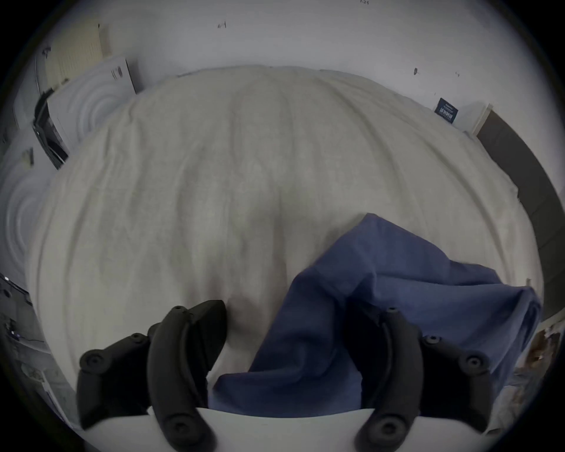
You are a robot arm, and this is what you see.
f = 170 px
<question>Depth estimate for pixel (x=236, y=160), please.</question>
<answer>Depth: 0.150 metres.</answer>
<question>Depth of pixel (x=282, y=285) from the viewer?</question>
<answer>Looks like 0.101 metres.</answer>
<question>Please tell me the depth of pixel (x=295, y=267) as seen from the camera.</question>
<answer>It's 0.106 metres away.</answer>
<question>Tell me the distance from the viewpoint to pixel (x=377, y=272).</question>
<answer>That's 0.100 metres.</answer>
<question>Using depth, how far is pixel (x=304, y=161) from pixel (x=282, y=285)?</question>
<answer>0.113 metres</answer>
